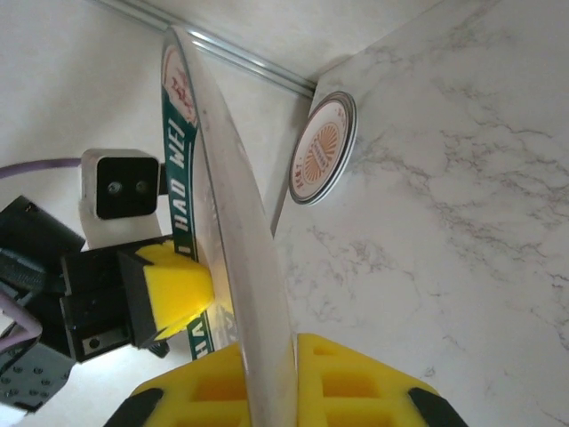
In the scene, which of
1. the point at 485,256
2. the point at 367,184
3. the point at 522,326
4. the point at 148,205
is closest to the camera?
the point at 148,205

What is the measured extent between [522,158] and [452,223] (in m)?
0.08

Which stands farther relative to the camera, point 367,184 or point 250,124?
point 250,124

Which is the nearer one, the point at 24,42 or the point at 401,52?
the point at 401,52

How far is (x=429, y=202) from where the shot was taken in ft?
1.23

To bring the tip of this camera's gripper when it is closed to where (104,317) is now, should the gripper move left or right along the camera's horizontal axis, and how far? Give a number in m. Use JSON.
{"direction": "left", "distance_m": 0.111}

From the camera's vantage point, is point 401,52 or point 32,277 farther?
point 401,52

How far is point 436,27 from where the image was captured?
1.455 ft

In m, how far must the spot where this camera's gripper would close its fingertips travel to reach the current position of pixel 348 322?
0.37

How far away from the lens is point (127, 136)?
0.69 metres

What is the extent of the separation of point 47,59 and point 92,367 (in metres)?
0.59

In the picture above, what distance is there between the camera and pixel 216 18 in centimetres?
64.5

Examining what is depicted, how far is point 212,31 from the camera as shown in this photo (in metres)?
0.70

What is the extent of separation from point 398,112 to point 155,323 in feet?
1.34

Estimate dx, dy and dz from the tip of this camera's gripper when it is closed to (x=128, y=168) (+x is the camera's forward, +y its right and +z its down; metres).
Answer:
(0.130, -0.101, -0.067)

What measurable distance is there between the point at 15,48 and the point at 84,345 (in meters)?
0.65

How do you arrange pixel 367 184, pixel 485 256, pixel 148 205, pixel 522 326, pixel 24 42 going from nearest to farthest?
pixel 148 205 → pixel 522 326 → pixel 485 256 → pixel 367 184 → pixel 24 42

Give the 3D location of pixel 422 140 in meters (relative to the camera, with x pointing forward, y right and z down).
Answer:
(0.411, 0.163, -0.090)

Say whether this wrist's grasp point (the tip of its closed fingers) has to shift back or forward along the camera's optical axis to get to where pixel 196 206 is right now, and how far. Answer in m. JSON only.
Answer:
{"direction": "forward", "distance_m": 0.082}

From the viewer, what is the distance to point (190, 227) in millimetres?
187

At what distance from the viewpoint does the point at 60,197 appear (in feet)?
2.14

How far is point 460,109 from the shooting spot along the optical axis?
370 millimetres

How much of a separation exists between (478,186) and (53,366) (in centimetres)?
39.5

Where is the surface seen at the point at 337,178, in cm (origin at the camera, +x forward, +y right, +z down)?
(52.0, 7.9, -5.6)

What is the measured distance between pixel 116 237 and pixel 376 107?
0.42 metres

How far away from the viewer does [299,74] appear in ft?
2.56

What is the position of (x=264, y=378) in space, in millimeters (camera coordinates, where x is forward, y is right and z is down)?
(60, -3, 28)
